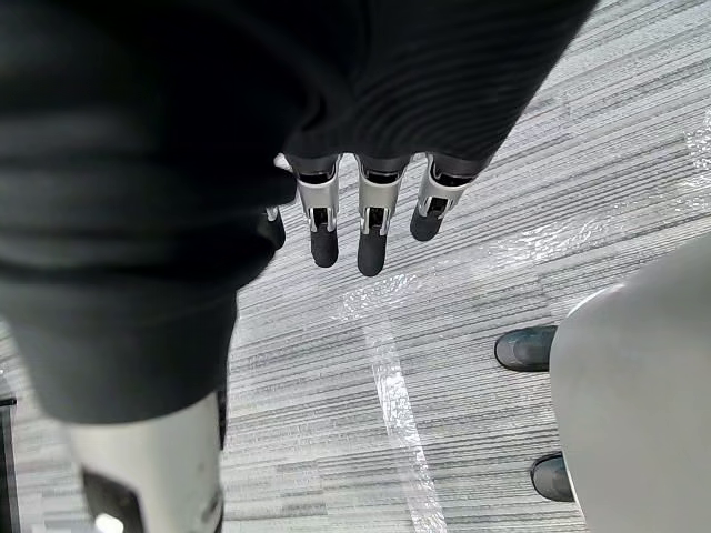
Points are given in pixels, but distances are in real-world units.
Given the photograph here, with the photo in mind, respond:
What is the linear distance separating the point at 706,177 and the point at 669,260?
454mm

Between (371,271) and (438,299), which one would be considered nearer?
(371,271)

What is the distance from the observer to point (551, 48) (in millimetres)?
56

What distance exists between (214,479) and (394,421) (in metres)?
0.56

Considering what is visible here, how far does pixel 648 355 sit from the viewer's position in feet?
0.47

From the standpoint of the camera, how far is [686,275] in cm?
14.4

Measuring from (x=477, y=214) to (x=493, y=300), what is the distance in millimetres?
141

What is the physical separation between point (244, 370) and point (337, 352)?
22.5cm

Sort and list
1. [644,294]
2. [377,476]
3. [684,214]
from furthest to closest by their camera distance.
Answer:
1. [377,476]
2. [684,214]
3. [644,294]

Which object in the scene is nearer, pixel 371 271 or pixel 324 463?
pixel 371 271

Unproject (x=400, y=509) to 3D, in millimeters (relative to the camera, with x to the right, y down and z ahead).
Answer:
(91, 387, 561)

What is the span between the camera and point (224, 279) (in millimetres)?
50

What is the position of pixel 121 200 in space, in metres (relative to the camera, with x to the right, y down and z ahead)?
(-0.026, -0.009, 0.038)

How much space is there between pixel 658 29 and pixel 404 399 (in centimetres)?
68.2

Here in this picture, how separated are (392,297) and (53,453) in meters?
1.11

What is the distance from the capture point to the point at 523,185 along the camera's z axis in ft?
1.72

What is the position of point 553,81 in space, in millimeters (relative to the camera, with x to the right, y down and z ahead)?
(325, -310, 522)

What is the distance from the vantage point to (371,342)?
1.969ft

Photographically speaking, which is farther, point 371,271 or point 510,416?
point 510,416

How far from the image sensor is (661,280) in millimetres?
153

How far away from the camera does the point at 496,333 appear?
1.712 feet

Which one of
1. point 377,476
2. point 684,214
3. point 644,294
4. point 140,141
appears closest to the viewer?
point 140,141

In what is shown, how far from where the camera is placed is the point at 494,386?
51.7 centimetres
